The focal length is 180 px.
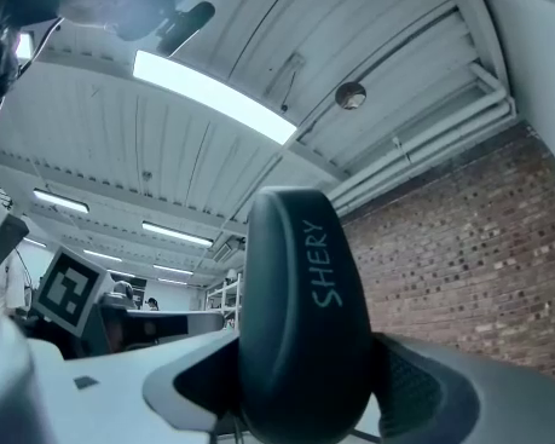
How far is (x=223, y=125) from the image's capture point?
4.926 feet

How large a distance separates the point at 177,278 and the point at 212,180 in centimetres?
370.3

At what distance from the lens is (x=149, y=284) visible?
4.501 meters

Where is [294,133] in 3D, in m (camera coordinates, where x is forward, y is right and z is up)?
(1.296, 0.111, 0.655)

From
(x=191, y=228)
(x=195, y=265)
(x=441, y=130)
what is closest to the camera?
(x=441, y=130)

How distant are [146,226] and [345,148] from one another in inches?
116.27

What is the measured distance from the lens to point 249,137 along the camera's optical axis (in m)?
1.744

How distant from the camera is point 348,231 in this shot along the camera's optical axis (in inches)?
80.51

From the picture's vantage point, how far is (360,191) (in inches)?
67.45

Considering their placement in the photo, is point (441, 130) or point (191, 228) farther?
point (191, 228)

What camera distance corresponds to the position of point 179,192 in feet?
8.352

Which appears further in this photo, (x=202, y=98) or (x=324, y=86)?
(x=324, y=86)

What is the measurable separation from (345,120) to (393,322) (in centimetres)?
186.7

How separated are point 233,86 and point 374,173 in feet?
4.415

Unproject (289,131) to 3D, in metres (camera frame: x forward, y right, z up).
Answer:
(1.270, 0.074, 0.659)

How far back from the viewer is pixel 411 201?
145.3cm

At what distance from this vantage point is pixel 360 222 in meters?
1.927
